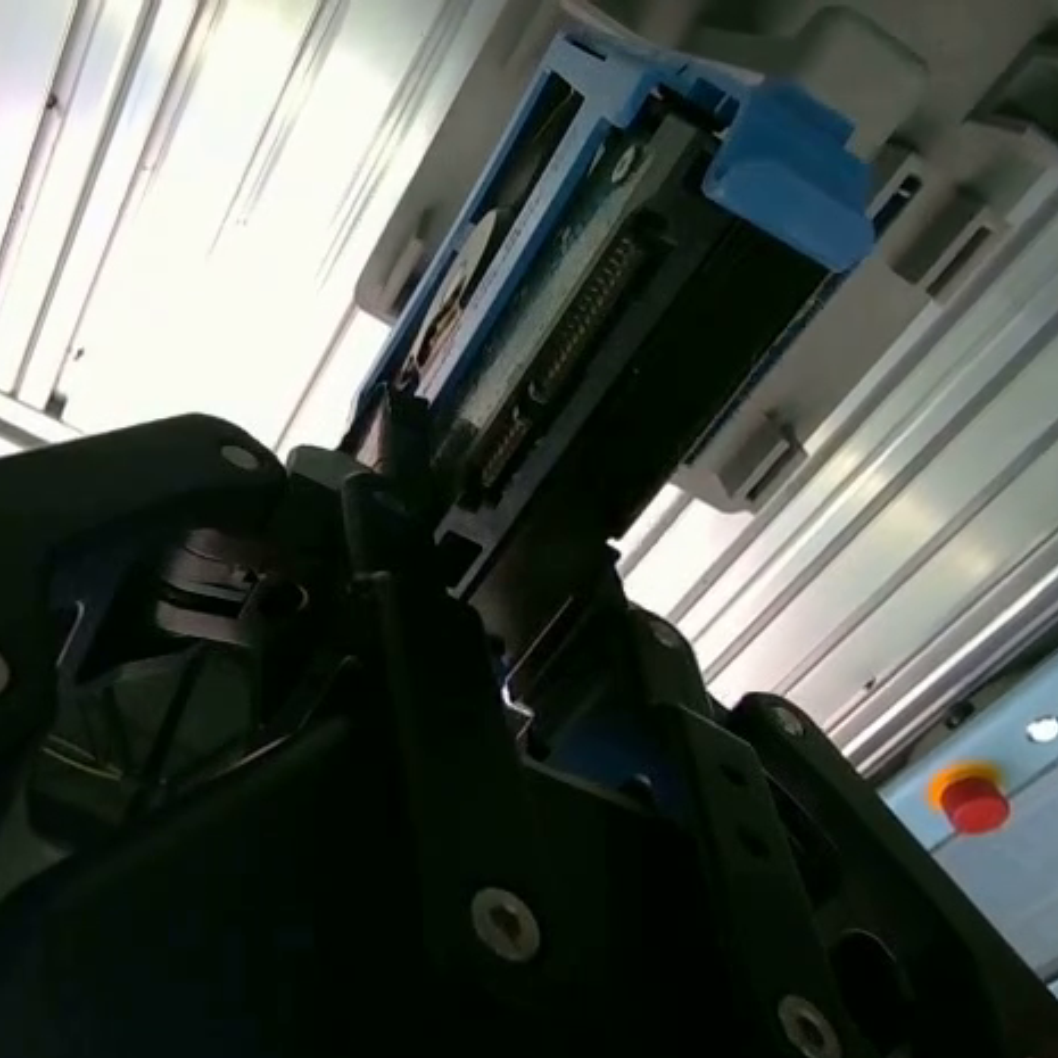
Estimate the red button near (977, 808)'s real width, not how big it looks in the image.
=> A gripper closing on the red button near (977, 808) needs an opening of about 2.9 centimetres.
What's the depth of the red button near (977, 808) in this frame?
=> Measured from the camera, the red button near (977, 808) is 44.8 centimetres away.
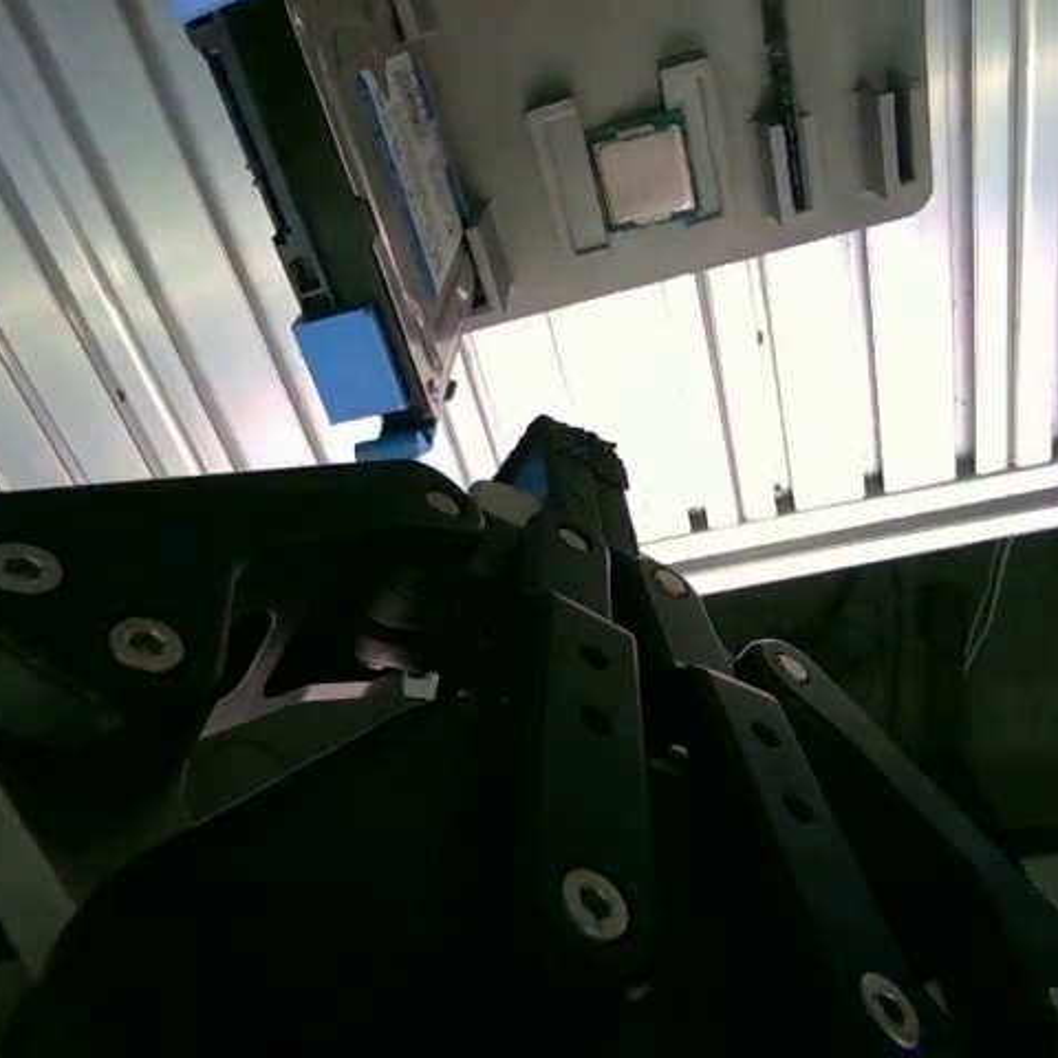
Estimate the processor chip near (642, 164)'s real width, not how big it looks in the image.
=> A gripper closing on the processor chip near (642, 164) needs an opening of about 3.1 centimetres.
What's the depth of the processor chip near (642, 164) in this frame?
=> Measured from the camera, the processor chip near (642, 164) is 31.2 centimetres away.
